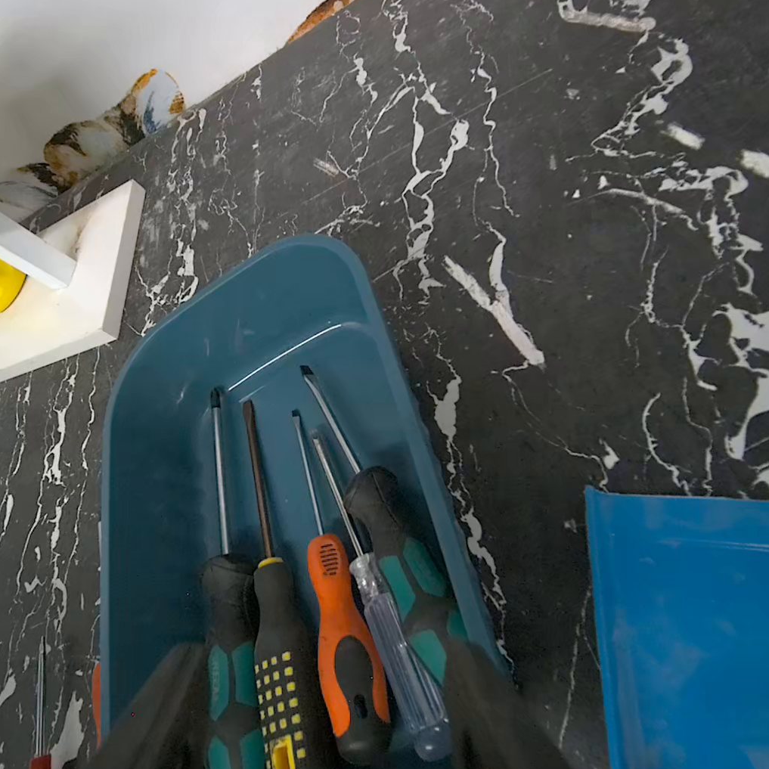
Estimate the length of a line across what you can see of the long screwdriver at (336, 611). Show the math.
Physical span ≈ 16.3 cm
Opposite edges: (291, 415), (371, 762)
Span in pixels = √((371 - 291)² + (762 - 415)²) = 356 px
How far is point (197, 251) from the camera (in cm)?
41.7
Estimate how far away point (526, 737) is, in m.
0.069
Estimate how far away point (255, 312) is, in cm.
29.9
